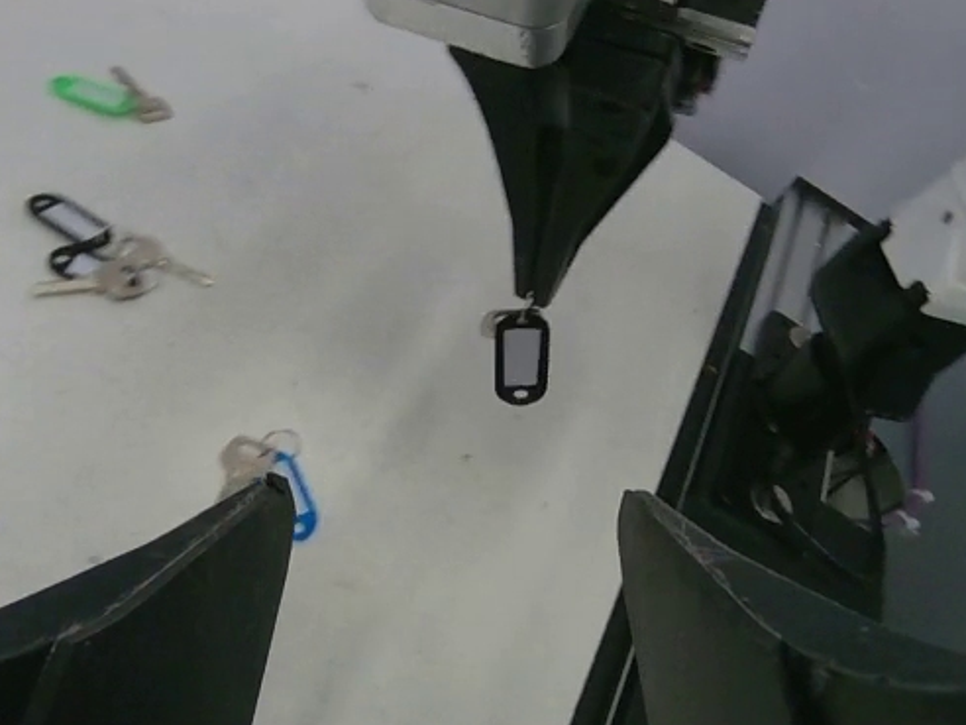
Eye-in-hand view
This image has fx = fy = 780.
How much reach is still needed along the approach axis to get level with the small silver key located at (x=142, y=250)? ~0.250 meters.
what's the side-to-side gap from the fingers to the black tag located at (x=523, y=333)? Right 0.021 meters.
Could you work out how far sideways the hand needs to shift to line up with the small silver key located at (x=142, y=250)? Left 0.181 meters.
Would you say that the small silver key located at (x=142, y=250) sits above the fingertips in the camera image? Yes.
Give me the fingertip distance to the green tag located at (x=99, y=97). ~0.442 meters.
